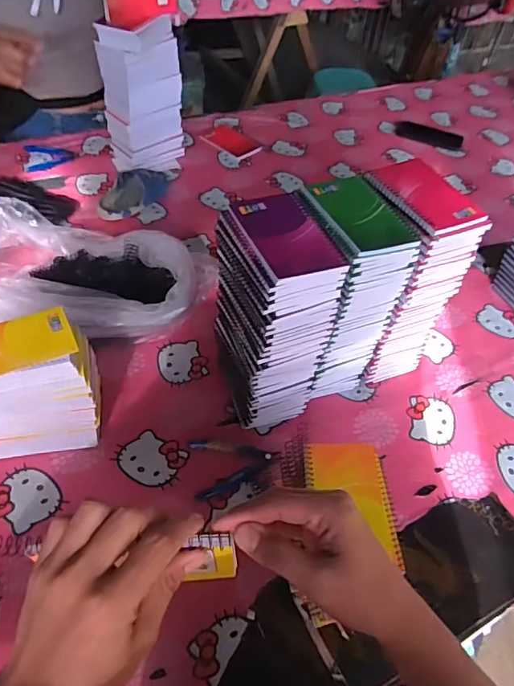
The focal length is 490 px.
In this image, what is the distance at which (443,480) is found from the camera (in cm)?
65.1

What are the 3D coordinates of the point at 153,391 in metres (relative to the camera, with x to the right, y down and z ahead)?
(-0.152, 0.072, 0.719)

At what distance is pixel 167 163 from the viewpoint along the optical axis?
113.0 centimetres

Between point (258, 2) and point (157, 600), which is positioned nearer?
point (157, 600)

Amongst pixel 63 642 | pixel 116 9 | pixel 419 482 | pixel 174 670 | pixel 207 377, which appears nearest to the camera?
pixel 63 642

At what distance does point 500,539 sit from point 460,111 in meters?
1.302

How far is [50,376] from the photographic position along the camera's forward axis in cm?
53.2

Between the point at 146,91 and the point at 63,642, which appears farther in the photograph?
the point at 146,91

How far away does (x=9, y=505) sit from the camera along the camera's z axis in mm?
594

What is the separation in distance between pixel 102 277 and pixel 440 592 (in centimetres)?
67.6

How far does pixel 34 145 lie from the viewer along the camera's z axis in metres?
1.140

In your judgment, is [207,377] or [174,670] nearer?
[174,670]

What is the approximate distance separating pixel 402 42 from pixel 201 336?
2.242m

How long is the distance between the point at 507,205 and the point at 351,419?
0.751 m

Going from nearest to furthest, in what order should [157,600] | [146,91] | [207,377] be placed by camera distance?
[157,600] < [207,377] < [146,91]

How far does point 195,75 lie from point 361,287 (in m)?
2.269

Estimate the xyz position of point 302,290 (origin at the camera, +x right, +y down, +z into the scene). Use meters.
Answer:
(0.046, -0.052, 0.491)

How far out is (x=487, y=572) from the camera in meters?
0.572

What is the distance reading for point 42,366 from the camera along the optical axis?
0.523 meters

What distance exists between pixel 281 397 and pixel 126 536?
1.275 feet

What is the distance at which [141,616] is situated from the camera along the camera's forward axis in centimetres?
28.0

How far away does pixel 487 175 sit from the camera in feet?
4.023

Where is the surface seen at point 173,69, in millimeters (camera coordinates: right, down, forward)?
(-171, -565, 1039)
